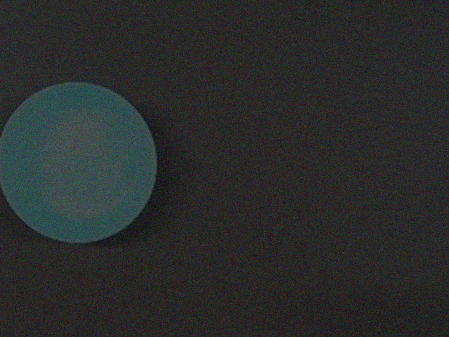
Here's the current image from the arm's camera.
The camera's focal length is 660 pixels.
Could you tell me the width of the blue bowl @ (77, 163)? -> ~12.3 cm
